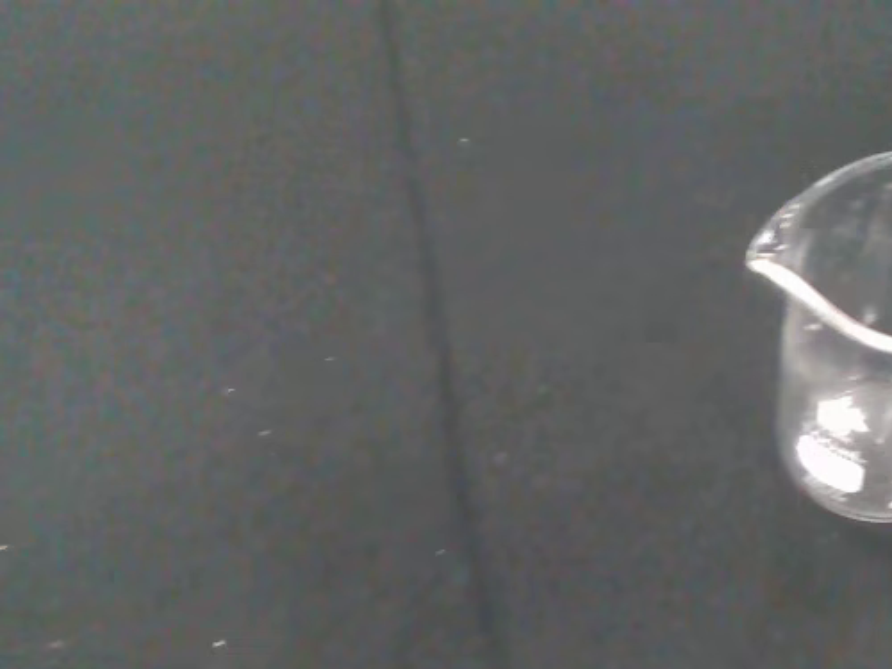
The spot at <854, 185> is 7.1 centimetres above the table.
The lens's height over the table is 24.8 centimetres.
